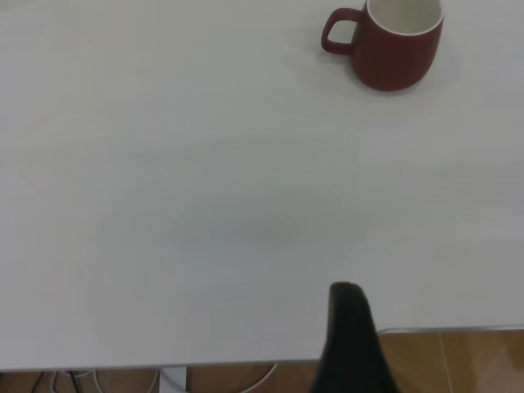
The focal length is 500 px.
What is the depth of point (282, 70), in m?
0.58
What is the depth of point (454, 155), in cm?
53.6
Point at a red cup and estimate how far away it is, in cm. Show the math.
Location: (391, 49)
Endpoints: (322, 45), (437, 45)
Size in pixels = 437 − 322 = 115 px
Physical size ≈ 12.7 cm
Distance from the camera = focal length × physical size ÷ size in pixels = 500 × 12.7 ÷ 115 = 55.2 cm
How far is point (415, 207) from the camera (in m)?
0.51
